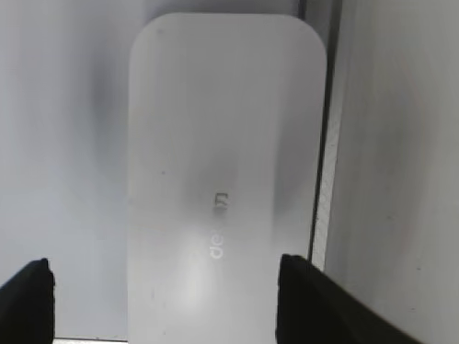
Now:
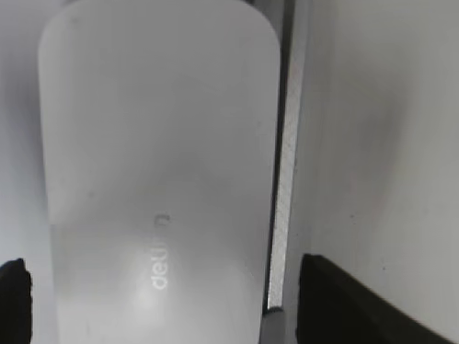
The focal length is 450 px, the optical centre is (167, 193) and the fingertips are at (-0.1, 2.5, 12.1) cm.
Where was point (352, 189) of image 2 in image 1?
[390, 190]
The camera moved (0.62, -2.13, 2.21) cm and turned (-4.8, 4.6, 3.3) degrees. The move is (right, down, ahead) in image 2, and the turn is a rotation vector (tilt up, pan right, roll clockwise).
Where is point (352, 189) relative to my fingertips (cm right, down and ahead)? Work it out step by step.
Match in image 1: (390, 190)
Lens distortion: small
Without the rotation = (390, 190) rotated by (4.8, -4.6, -3.3) degrees = (346, 142)
Disparity in y = 142 − 189 = -47 px
Pixels from centre = 142 − 193 = -51 px
Depth = (focal length × move down − pixels from centre × move ahead) ÷ disparity = (450 × (-2.13) − (-51) × 2.21) ÷ (-47) = (-958.5 − (-112.71)) ÷ (-47) = -845.79 ÷ (-47) = 18.0 cm
Right of the camera = (x − centre x) × depth ÷ focal length = (352 − 167) × 18.0 ÷ 450 = 7.4 cm
Down from the camera = (y − centre y) × depth ÷ focal length = (189 − 193) × 18.0 ÷ 450 = -0.2 cm
Offset = (right, down, depth) − fingertips = (7.4, -0.2, 18.0) − (-0.1, 2.5, 12.1) = (7.5, -2.7, 5.9) cm
Between the fingers? no
